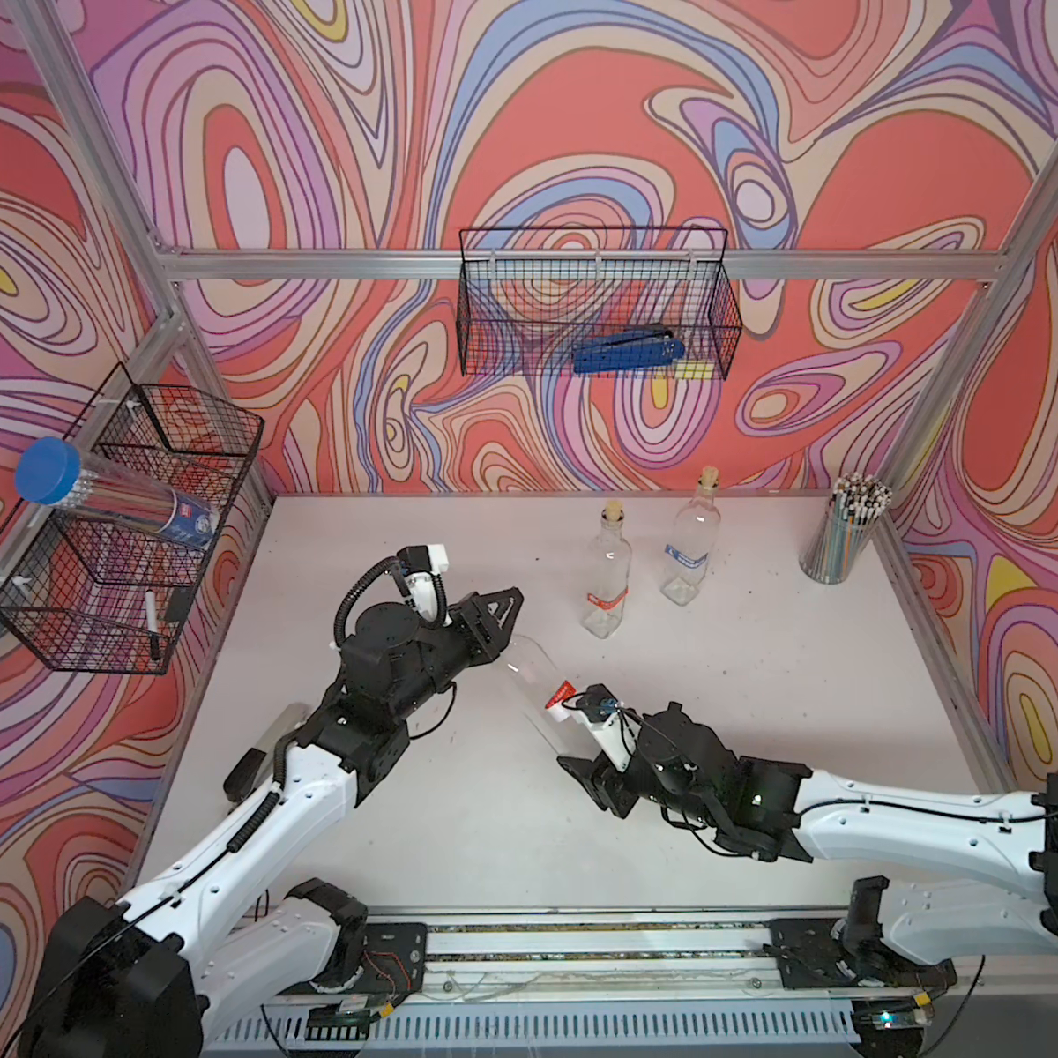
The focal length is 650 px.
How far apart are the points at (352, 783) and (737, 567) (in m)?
0.780
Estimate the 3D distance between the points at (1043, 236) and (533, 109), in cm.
69.7
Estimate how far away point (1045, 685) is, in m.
0.871
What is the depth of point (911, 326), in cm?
100.2
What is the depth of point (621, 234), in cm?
91.0
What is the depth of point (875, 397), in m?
1.109
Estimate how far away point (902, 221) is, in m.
0.896
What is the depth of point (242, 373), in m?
1.052
